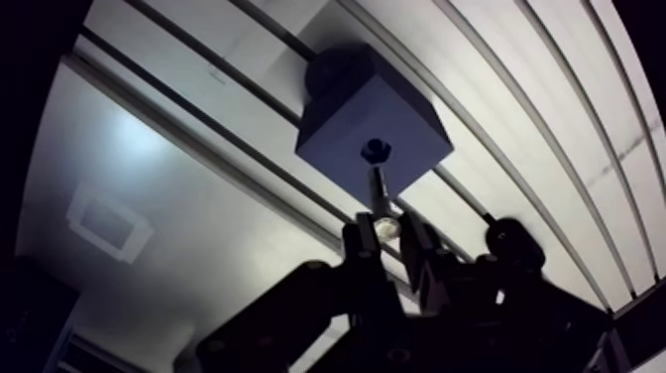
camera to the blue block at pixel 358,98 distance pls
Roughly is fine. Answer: approximately 22 cm
